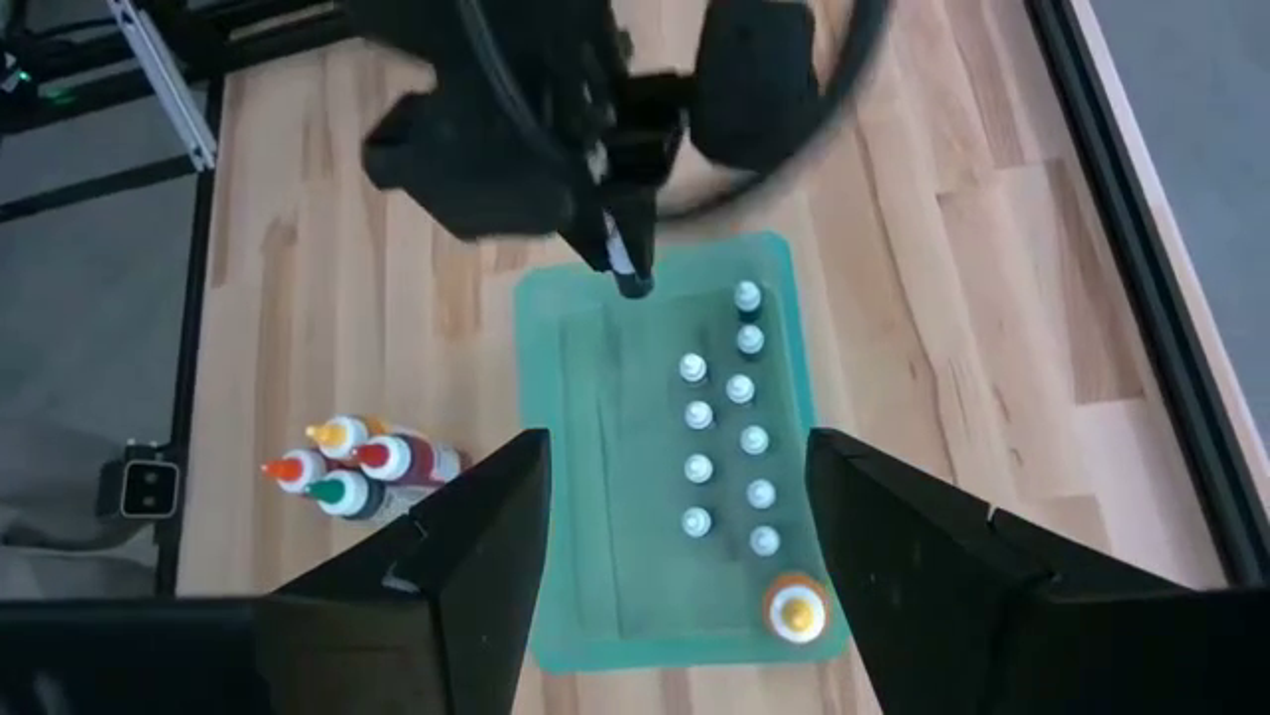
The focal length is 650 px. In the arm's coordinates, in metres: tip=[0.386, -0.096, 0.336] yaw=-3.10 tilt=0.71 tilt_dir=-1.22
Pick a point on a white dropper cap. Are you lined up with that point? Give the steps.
White dropper cap: at (699, 467)
Going straight down, the gripper lands at: (778, 534)
Offset right in the picture ≈ -0.046 m
Offset up in the picture ≈ 0.041 m
Picture right, in the arm's axes = (cos(yaw), sin(yaw)) = (cos(-3.10), sin(-3.10)) = (-0.999, -0.042)
Picture up, in the arm's axes = (-sin(yaw), cos(yaw)) = (0.042, -0.999)
Move = offset right * picture right + offset up * picture up = -0.046 * (-0.999, -0.042) + 0.041 * (0.042, -0.999) = (0.048, -0.039) m
Goal = tip + move = (0.386, -0.096) + (0.048, -0.039) = (0.434, -0.135) m
Length of the move = sqrt(0.048^2 + (-0.039)^2) = 0.062 m
Lined up (within 0.02 m)? 0.062 >= 0.02, so no
